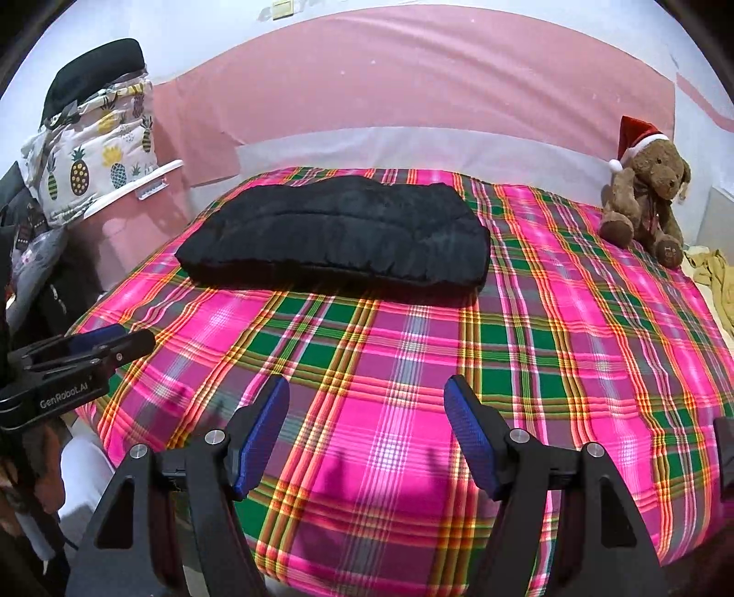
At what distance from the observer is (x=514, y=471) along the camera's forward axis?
63 mm

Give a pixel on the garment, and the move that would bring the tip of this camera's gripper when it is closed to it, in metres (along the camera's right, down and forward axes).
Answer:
[340, 230], offset (-0.034, -0.140, 0.239)

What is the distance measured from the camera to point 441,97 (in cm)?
66.9

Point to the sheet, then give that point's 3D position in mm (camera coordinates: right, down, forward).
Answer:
[551,322], at (271, 21, 347)

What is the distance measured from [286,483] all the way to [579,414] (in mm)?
310

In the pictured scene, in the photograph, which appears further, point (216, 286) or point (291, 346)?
point (216, 286)

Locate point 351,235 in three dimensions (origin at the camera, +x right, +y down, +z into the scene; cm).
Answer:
(-1.7, -9.6, 36.5)

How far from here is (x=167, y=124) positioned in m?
0.850

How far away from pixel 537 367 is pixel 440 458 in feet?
0.558

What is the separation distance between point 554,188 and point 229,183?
1285 mm

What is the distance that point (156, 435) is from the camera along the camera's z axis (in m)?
0.222

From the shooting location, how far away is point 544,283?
0.413 meters

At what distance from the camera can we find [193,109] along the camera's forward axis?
846 millimetres

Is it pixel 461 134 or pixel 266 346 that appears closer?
pixel 266 346

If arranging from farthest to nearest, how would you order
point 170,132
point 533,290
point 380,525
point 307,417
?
point 170,132, point 533,290, point 307,417, point 380,525

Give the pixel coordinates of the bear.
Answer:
(652, 193)

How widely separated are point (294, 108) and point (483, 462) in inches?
42.83

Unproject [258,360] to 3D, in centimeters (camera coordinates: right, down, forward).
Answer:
(-12.5, 6.1, 31.3)

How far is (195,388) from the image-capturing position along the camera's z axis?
0.274 meters

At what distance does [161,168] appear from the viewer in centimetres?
63.0
